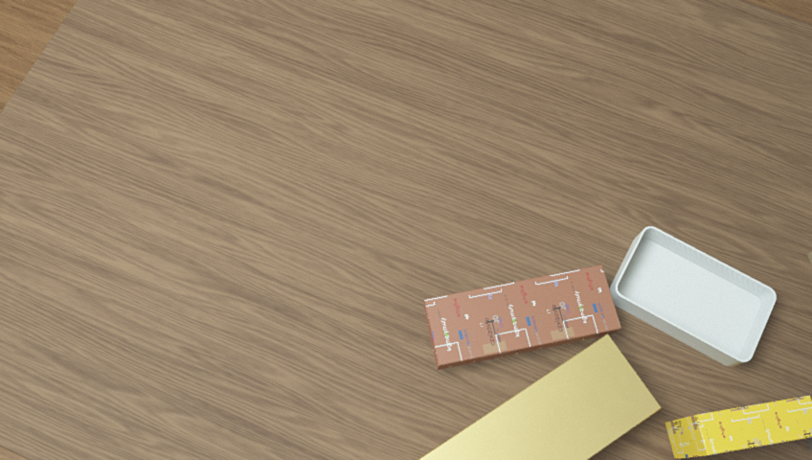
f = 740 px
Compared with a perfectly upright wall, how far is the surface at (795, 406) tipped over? 90 degrees
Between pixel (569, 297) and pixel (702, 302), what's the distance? 15 cm
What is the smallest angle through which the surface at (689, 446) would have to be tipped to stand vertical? 0 degrees
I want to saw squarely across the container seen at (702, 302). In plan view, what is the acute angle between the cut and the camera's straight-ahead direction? 30 degrees
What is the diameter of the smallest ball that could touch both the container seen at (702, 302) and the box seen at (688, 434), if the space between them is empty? 4 cm
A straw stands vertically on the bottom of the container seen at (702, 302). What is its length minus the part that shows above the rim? 3 cm
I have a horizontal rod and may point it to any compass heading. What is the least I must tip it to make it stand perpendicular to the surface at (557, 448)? 90 degrees
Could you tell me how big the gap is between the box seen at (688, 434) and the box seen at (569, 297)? 10 cm
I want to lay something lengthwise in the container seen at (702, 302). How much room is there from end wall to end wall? 14 cm
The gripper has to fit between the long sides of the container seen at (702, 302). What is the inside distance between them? 8 cm
